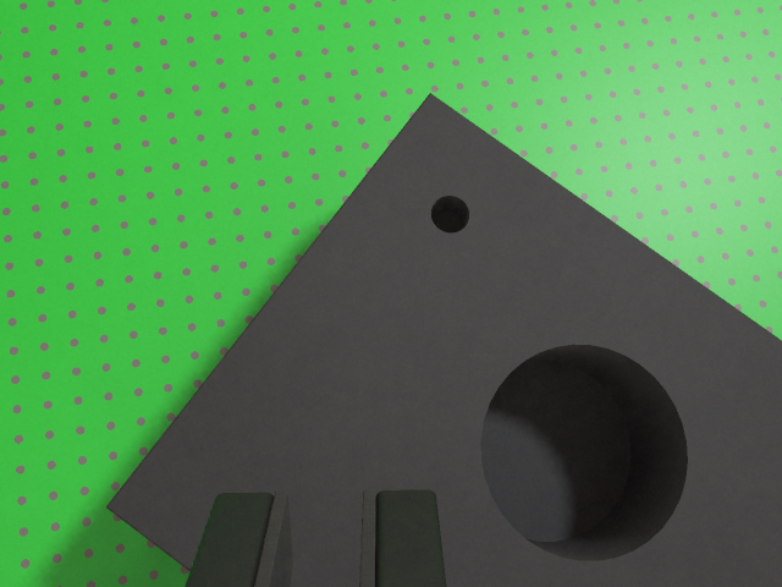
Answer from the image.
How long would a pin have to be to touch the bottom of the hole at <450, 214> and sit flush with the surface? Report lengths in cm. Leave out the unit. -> 1.1
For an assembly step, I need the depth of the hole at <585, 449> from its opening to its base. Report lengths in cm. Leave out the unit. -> 3.3
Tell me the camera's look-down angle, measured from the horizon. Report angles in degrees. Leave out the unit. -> 78
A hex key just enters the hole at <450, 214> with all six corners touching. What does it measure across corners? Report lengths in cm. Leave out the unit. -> 0.9
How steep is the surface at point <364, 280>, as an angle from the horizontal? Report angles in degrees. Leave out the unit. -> 0
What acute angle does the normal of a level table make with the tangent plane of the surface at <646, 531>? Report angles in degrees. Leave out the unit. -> 0
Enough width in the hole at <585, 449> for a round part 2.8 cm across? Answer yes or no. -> Yes.
